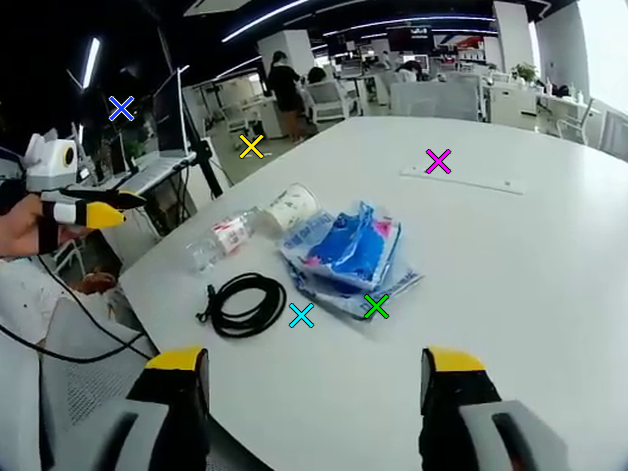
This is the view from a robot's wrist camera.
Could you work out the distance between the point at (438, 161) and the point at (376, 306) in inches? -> It's about 19.1in.
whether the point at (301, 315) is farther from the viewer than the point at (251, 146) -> nope
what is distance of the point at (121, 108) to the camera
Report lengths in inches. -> Maybe 142.6in.
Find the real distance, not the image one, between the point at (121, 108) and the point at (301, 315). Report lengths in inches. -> Estimated: 233.2in.
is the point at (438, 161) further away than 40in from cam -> nope
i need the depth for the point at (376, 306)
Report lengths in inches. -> Approximately 9.7in.
